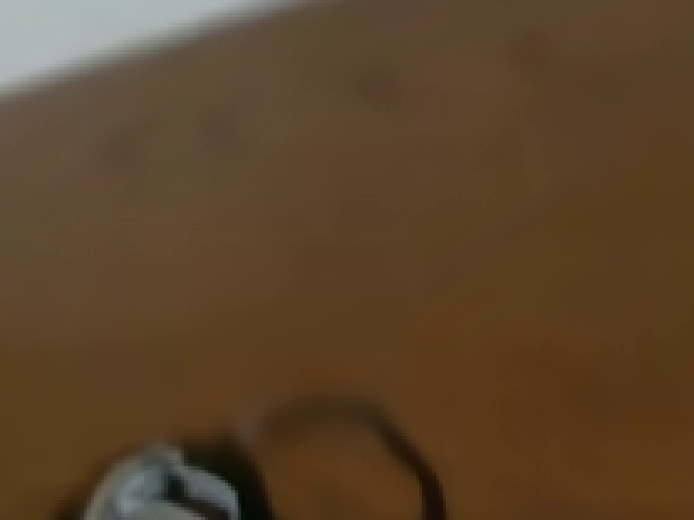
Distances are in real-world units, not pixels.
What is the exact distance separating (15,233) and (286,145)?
21.2 cm

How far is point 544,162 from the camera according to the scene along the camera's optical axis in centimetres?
48.5

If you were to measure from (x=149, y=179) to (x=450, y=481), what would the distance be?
300 millimetres

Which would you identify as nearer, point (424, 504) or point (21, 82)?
point (424, 504)

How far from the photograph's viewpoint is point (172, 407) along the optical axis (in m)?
0.513

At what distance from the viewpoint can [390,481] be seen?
43.0 cm

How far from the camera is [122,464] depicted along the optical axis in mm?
501

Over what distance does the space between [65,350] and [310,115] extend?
184 mm

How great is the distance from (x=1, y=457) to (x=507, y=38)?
334 millimetres

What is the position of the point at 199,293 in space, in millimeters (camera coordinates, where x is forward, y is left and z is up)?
(553, 76, -17)

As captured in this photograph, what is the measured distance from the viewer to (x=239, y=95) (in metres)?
0.642

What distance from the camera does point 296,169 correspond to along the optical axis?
1.878ft

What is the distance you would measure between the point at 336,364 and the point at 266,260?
3.35 inches

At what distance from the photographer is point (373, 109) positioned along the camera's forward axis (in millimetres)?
569

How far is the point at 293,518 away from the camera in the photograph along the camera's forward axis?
44.3cm

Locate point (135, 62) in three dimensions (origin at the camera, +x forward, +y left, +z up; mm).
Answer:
(740, 148, 138)

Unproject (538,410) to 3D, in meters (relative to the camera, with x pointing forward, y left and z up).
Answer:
(0.416, -0.067, -0.054)

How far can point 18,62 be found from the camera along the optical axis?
790 mm

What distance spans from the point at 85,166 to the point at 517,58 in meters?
0.298
